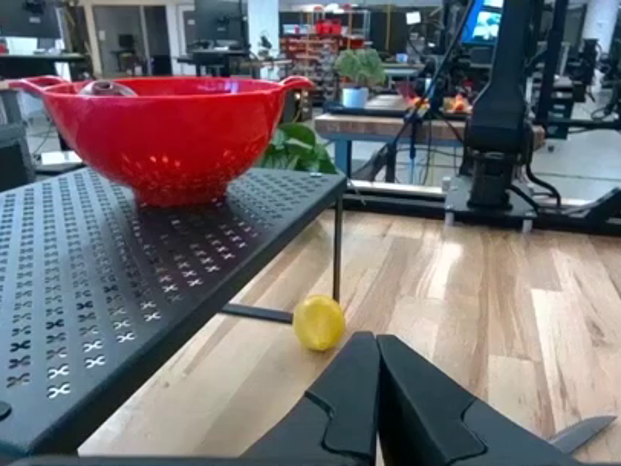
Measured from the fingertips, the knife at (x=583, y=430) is 27.8 cm away.
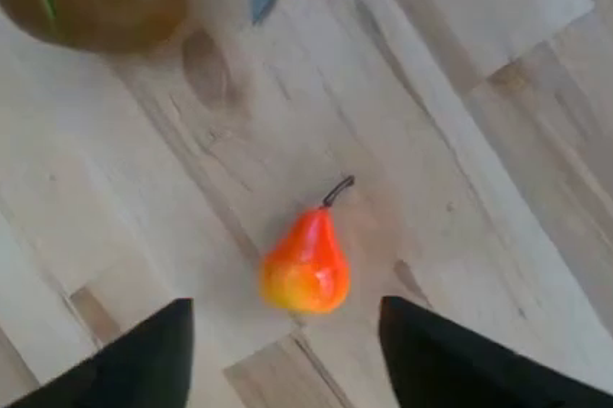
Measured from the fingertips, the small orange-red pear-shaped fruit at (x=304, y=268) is 5.4 cm away.
